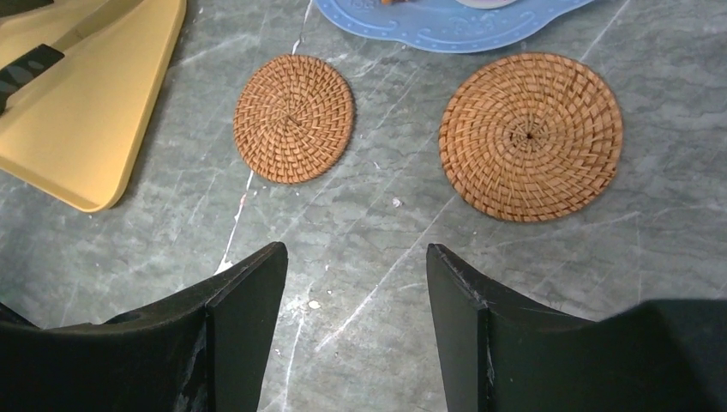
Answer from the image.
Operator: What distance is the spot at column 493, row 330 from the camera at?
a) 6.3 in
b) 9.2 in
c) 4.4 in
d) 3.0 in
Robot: d) 3.0 in
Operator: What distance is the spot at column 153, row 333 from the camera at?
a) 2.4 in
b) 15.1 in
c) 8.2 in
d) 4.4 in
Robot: a) 2.4 in
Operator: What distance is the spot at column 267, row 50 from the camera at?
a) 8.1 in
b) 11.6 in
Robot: b) 11.6 in
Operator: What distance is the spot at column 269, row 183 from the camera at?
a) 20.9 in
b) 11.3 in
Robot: b) 11.3 in
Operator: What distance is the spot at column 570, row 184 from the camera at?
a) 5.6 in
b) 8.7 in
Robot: b) 8.7 in
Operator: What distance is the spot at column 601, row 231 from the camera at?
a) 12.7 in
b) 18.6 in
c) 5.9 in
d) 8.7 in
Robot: d) 8.7 in
